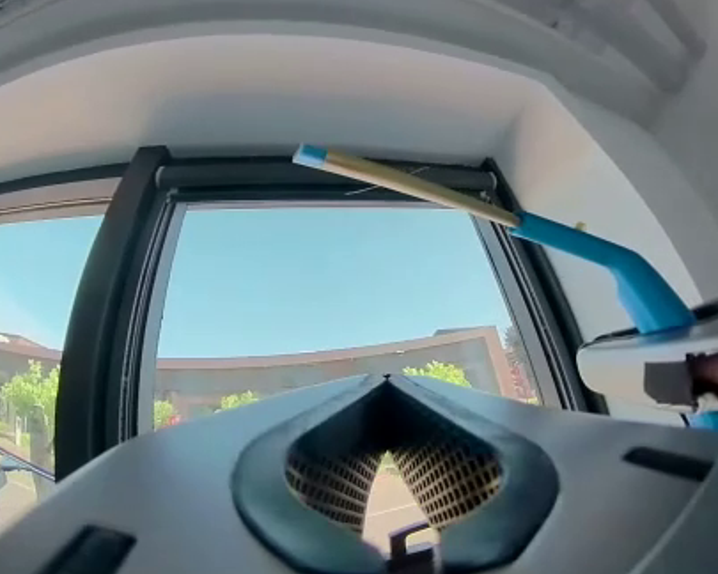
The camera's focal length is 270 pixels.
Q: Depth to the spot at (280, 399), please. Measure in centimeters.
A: I'd estimate 8.8 centimeters.
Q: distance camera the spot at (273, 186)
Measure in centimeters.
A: It's 53.1 centimeters away.
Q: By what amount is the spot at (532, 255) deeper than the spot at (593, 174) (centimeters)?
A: The spot at (532, 255) sits 17.9 centimeters further back.
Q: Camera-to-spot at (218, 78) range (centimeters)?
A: Approximately 36.7 centimeters.
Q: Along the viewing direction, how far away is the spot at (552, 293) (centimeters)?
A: About 49.8 centimeters.
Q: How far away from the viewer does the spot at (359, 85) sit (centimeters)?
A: The camera is 42.0 centimeters from the spot at (359, 85).
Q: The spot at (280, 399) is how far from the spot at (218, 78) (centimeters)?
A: Just about 53.6 centimeters.
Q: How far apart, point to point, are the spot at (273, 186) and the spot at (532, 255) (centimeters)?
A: Somewhere around 59.7 centimeters.
